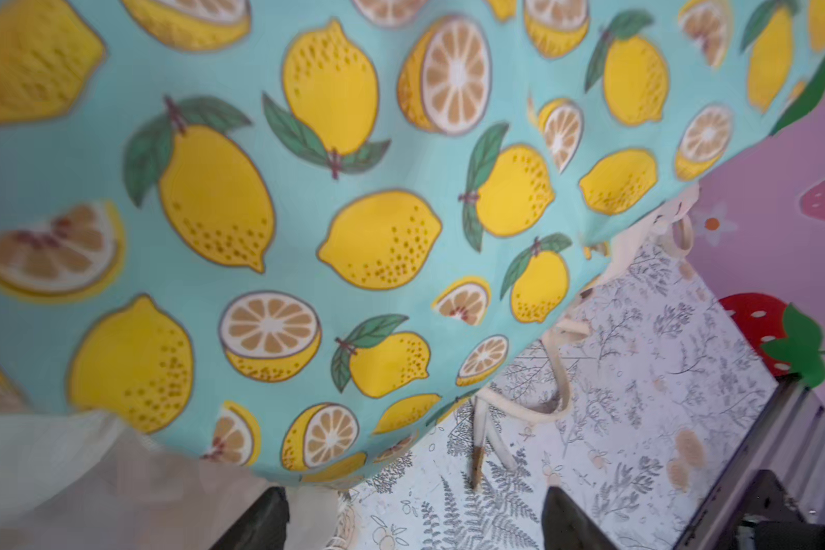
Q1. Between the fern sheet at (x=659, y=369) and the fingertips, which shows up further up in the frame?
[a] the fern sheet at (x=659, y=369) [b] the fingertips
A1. a

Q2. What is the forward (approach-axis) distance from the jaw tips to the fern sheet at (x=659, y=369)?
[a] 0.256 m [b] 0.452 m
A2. a

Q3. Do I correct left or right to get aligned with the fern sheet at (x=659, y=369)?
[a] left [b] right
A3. b

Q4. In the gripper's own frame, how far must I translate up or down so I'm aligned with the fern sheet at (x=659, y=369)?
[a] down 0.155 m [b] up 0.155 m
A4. a

